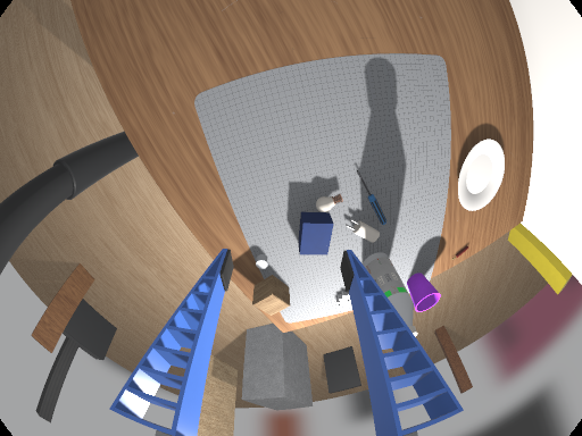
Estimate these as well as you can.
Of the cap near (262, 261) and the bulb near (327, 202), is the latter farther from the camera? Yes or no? No.
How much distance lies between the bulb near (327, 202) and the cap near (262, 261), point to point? 15.8 centimeters.
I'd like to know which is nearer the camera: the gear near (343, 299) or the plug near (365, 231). The plug.
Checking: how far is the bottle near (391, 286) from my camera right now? 33.3 centimeters.
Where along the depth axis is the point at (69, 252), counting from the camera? 116.9 centimeters.
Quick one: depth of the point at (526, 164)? 31.1 centimeters.
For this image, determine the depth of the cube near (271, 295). 38.1 centimeters.
